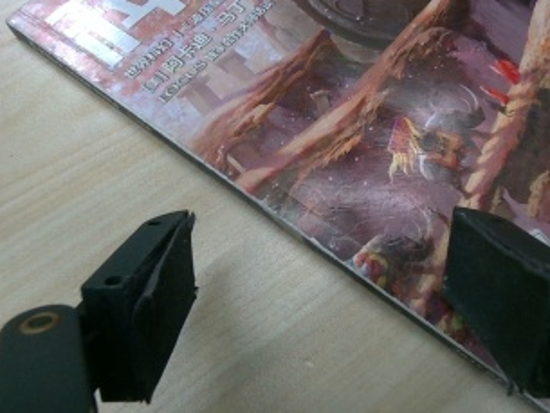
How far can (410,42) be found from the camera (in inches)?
5.23

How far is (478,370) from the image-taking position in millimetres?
101

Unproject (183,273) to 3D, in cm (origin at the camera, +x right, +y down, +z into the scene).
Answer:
(-2.0, 1.5, 8.8)

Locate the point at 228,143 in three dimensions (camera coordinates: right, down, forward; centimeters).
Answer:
(-1.5, -2.1, 13.2)

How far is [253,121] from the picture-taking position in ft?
0.414

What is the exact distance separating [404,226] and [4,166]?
0.434ft

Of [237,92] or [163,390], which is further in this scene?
[237,92]

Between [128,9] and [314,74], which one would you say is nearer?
[314,74]

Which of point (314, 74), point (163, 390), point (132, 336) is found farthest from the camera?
point (314, 74)

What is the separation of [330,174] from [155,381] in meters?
0.066

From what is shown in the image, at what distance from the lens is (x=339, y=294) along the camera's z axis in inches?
4.41

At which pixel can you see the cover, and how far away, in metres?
(412, 125), 0.113 metres

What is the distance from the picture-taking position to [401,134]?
0.112 metres

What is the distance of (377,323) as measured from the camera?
0.354ft

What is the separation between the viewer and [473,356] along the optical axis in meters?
0.101

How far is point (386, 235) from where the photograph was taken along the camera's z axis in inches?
4.28

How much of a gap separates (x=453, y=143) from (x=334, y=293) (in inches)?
2.14

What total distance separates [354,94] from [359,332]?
7.2 centimetres
